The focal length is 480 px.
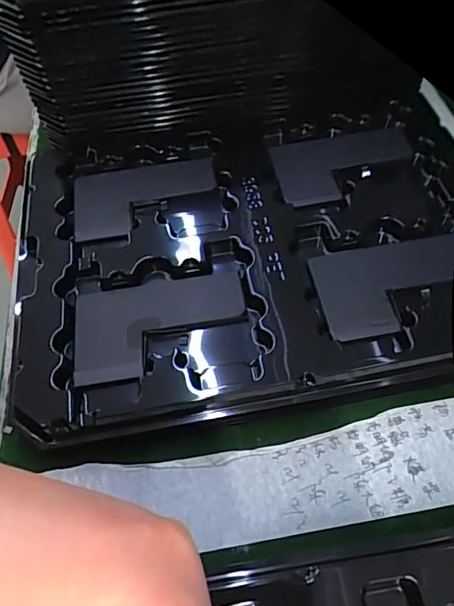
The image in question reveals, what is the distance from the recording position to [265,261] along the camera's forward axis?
278 mm

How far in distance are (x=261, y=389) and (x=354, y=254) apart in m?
0.106

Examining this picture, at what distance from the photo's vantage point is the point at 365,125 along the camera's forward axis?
0.348 meters

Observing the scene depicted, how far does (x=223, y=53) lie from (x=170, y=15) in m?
0.046

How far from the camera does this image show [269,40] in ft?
1.115

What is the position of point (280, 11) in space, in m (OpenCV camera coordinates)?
(0.036, -0.194, 0.321)

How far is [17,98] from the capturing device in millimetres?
784

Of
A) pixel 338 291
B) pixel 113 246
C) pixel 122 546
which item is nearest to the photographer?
pixel 122 546

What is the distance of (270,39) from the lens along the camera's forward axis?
0.340 meters

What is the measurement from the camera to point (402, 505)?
22.9cm

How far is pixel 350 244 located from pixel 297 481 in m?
0.140

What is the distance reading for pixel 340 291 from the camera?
0.886 feet

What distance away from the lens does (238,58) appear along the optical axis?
0.349m

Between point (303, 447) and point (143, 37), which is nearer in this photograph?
point (303, 447)

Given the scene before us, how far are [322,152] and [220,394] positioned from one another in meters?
0.195

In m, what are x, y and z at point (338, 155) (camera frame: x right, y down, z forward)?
(0.078, -0.103, 0.337)

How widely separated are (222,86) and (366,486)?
29.0 cm

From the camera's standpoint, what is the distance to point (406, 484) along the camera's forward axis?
23.5 centimetres

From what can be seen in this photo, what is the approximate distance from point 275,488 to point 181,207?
0.184 meters

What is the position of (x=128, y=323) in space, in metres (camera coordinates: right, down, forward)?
(-0.055, 0.011, 0.271)

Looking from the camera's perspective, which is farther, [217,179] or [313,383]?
[217,179]

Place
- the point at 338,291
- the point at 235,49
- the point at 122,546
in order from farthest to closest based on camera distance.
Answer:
the point at 235,49 > the point at 338,291 > the point at 122,546

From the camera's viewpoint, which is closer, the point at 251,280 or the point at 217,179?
the point at 251,280
